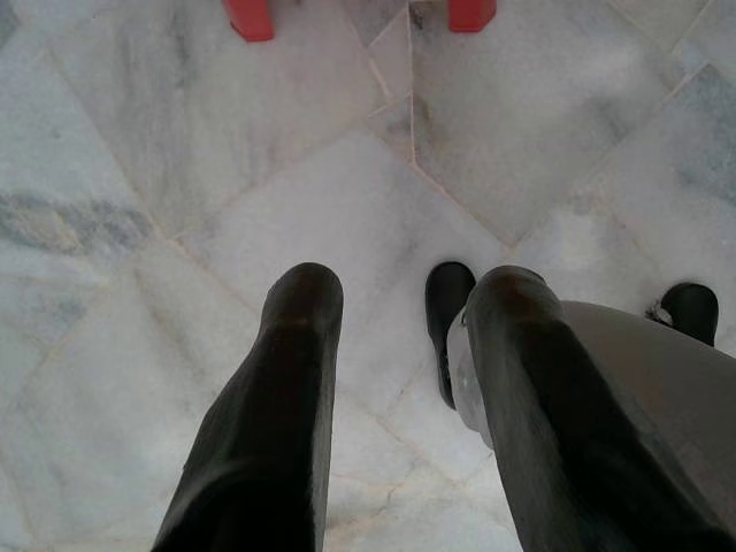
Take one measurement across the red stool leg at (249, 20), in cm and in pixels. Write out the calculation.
Actual size ≈ 5.0 cm
Opposite edges: (230, 20), (270, 20)
Size in pixels = 270 − 230 = 40 px
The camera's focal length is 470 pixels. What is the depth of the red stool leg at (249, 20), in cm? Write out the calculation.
Distance from the camera = focal length × actual size / size in pixels = 470 × 5.0 / 40 = 58.8 cm
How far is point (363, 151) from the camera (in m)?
0.623
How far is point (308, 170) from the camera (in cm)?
62.9
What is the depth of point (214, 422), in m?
0.067
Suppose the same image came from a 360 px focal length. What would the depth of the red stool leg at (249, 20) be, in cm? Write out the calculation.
Distance from the camera = focal length × actual size / size in pixels = 360 × 5.0 / 40 = 45.0 cm
